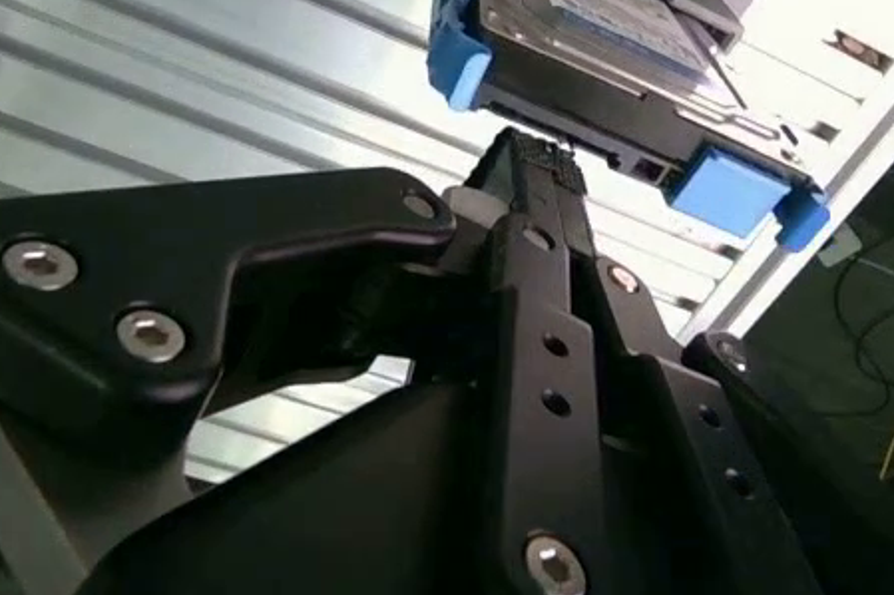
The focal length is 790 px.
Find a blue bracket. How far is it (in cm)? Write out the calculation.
Pixel: (725, 190)
Endpoints: (688, 175), (818, 231)
Size in pixels = √((818 − 688)² + (231 − 175)²) = 142 px
Real size ≈ 3.9 cm
Distance from the camera = focal length × real size ÷ size in pixels = 790 × 3.9 ÷ 142 = 21.7 cm
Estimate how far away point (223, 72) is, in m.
0.361
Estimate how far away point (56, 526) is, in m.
0.062
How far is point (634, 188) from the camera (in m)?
0.402
